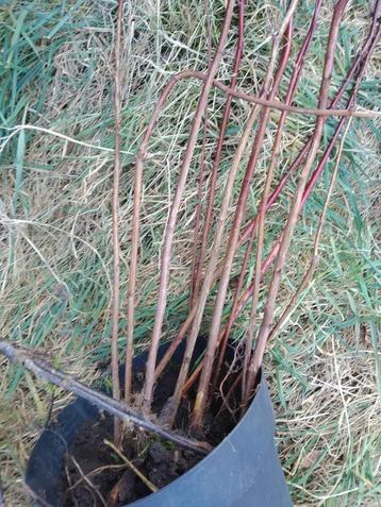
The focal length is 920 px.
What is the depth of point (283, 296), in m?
1.217
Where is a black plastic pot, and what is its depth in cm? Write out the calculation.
Pixel: (198, 486)
Edge pixels: (32, 454), (279, 465)
Span in pixels = √((279 − 32)² + (465 − 454)²) = 247 px
True span ≈ 25.6 cm
Depth = focal length × true span / span in pixels = 920 × 25.6 / 247 = 95.4 cm
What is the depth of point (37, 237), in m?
1.271
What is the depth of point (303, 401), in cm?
119.3
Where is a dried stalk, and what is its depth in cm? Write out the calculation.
Pixel: (211, 269)
Edge pixels: (170, 422), (253, 107)
Span in pixels = √((253 − 170)² + (422 − 107)²) = 326 px
True span ≈ 34.2 cm
Depth = focal length × true span / span in pixels = 920 × 34.2 / 326 = 96.5 cm
